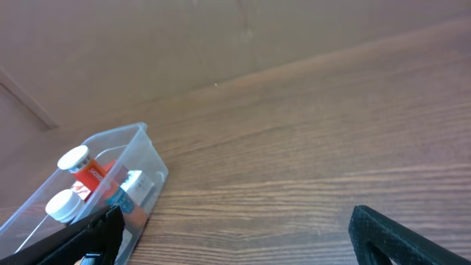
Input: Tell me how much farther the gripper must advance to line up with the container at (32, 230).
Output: 6.1 inches
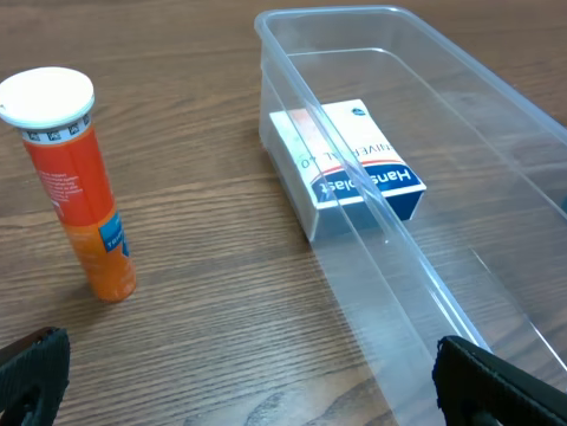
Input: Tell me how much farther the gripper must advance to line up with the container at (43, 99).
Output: 2.6 inches
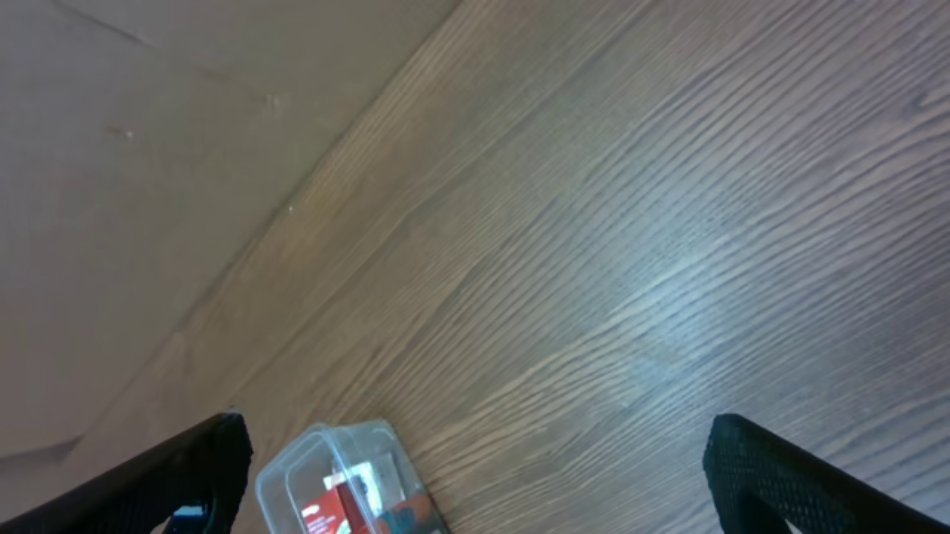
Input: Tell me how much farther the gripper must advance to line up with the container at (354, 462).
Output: 10.6 inches
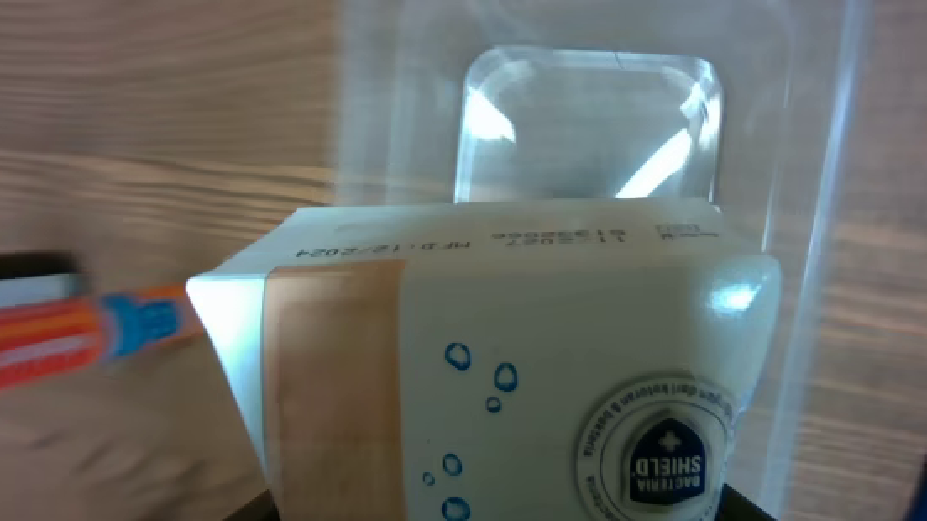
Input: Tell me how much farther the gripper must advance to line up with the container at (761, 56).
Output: 6.9 inches
